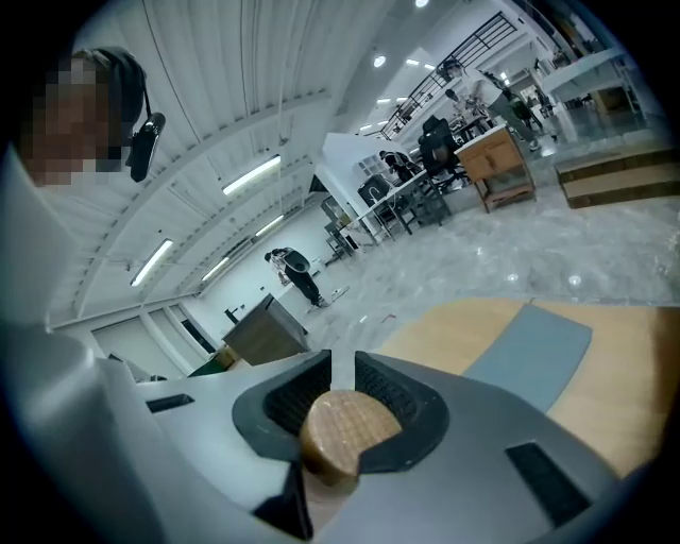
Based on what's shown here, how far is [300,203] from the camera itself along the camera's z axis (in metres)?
5.008

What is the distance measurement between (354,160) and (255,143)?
2769mm

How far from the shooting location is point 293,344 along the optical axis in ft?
4.445

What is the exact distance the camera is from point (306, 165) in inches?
142.90

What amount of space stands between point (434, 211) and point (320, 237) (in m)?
3.813

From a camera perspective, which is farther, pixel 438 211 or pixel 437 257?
pixel 438 211

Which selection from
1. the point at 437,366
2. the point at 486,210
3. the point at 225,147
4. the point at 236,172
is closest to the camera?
the point at 437,366

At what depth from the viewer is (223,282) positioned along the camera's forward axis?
15.275 feet

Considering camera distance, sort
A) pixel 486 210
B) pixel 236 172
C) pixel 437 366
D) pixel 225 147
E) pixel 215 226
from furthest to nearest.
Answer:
pixel 215 226
pixel 236 172
pixel 225 147
pixel 486 210
pixel 437 366

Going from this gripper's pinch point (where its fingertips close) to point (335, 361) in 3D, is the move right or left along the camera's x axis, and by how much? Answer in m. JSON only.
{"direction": "left", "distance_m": 0.067}

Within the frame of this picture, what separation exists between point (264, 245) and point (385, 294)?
4592 millimetres

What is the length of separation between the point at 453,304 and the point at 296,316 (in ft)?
9.440

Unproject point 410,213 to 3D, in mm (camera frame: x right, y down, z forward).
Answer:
(1363, -1220, 3029)

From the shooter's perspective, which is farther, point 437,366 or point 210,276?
point 210,276

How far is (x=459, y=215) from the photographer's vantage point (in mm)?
1903

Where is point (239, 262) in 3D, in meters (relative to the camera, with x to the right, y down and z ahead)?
(-3.451, -0.322, 4.759)

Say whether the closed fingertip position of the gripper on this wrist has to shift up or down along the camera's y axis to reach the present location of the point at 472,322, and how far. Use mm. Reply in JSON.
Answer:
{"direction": "down", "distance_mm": 59}

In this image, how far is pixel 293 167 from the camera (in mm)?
3485

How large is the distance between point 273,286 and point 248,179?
3.544m

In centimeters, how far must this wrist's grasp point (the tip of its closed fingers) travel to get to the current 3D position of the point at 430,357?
31.3

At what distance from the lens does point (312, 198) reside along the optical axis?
516.0 centimetres

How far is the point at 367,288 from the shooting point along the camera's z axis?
82.34 inches

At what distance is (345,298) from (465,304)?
202.2cm

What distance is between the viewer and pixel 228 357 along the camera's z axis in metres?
3.438

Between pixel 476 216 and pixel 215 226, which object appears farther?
pixel 215 226

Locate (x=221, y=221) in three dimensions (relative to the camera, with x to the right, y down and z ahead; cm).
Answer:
(-274.1, -114.8, 299.5)

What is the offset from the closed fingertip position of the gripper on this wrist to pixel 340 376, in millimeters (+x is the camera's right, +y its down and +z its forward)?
(-18, 721, 965)
